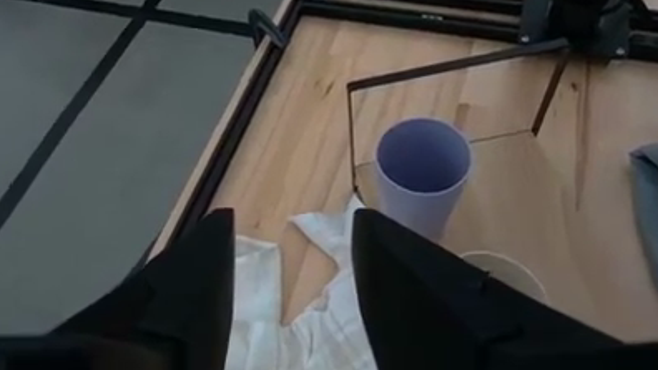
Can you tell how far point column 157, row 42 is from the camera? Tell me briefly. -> Relative to the camera, point column 157, row 42 sits at a depth of 2.062 metres.
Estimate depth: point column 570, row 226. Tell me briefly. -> From the viewpoint of this photo, point column 570, row 226 is 0.563 metres away.
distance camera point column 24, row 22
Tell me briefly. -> From where the picture was taken, point column 24, row 22 is about 2.193 metres away.
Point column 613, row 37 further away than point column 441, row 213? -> Yes
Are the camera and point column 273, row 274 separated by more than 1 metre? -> No
